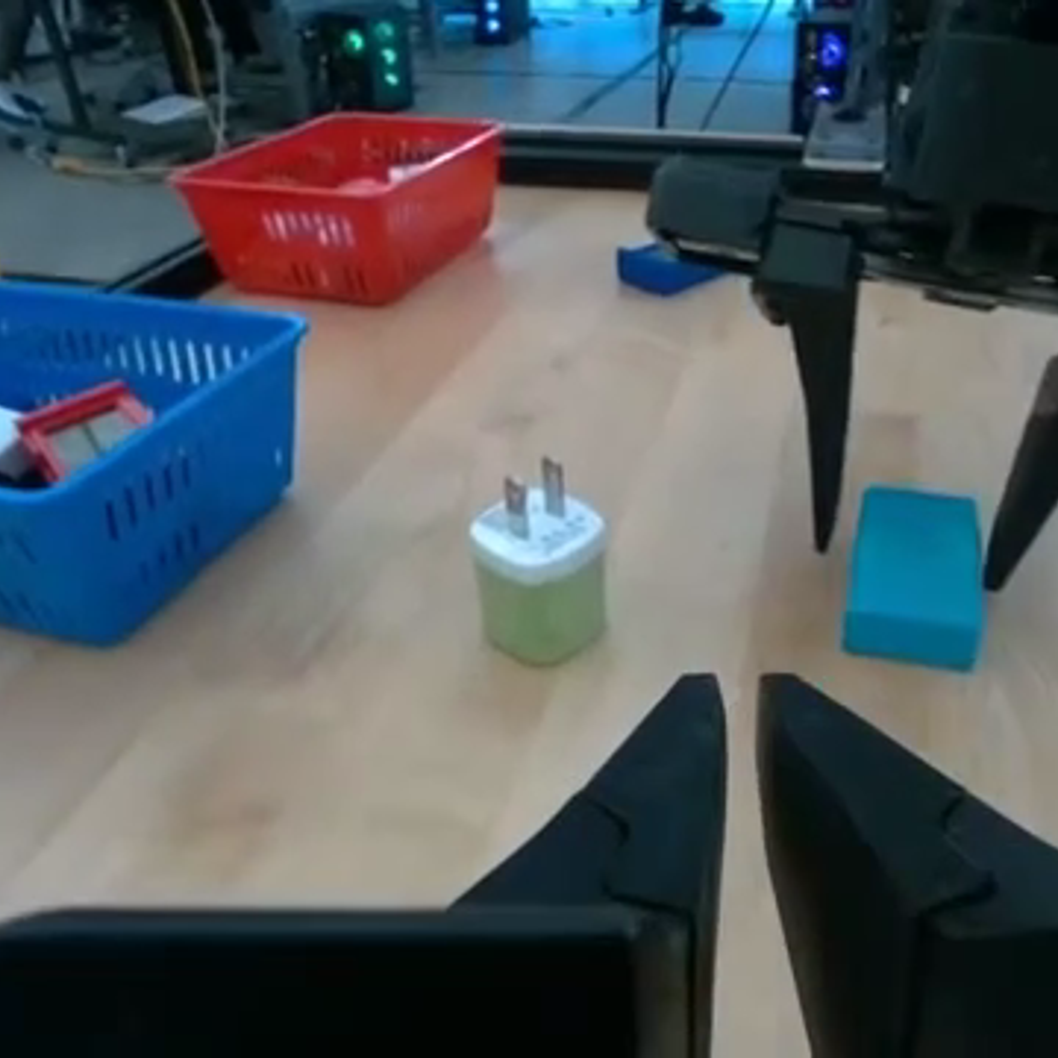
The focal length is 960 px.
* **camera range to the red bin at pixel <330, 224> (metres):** 0.434
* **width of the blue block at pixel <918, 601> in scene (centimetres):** 3.4
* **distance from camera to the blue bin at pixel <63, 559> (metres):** 0.230
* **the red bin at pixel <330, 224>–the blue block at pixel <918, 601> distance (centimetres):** 32.6
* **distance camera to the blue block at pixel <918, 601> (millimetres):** 247
